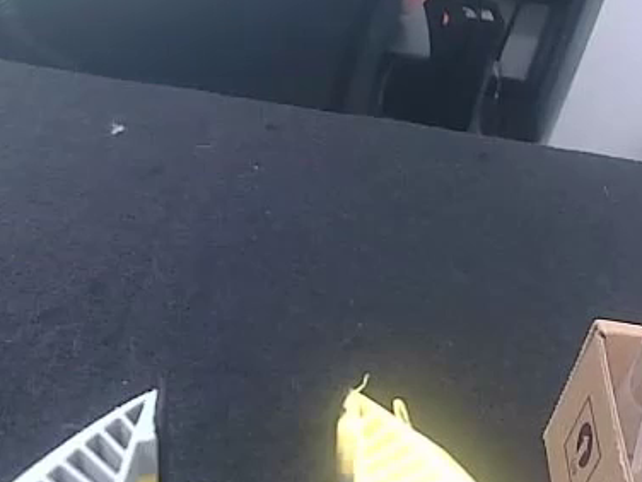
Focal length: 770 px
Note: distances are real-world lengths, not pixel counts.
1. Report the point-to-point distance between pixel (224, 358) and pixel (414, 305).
0.081 m
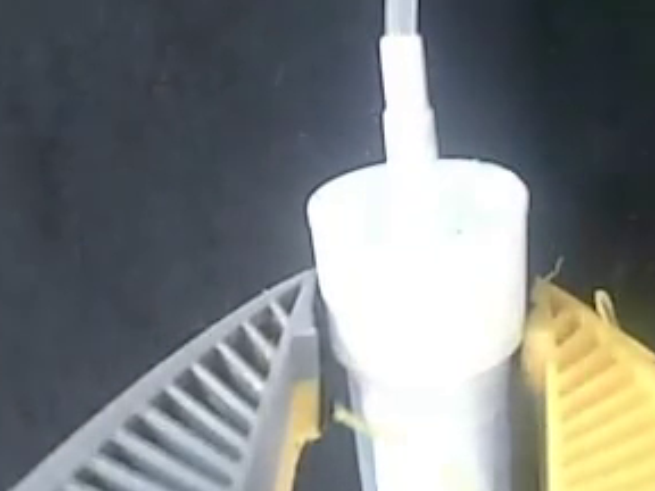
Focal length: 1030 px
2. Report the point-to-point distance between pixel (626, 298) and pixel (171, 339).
0.065 m
